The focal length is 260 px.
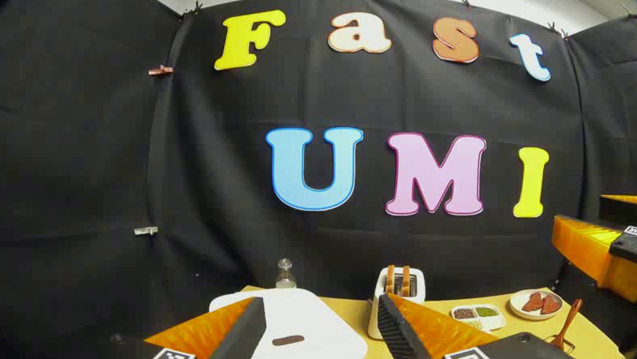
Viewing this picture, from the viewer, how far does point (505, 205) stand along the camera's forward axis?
73.0 cm

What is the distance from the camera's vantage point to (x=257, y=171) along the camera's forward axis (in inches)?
35.32

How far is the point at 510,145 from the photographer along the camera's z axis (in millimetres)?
725

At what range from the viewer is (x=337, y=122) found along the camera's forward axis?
33.74 inches

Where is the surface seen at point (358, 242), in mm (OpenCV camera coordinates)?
(137, 245, 849)

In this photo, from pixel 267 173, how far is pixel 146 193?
20.55 inches

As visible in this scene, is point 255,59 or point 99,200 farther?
point 255,59

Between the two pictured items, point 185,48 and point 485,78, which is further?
point 185,48

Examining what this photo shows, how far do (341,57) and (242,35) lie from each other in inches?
17.53

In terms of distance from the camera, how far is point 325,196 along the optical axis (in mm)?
865

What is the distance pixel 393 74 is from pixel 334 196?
1.750 ft

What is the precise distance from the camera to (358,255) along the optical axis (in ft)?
2.789

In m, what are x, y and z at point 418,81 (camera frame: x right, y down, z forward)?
(0.352, -0.393, 0.804)

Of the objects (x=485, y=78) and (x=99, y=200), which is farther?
(x=485, y=78)

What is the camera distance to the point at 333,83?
858mm

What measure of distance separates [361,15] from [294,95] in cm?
48.5

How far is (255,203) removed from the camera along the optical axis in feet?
2.951
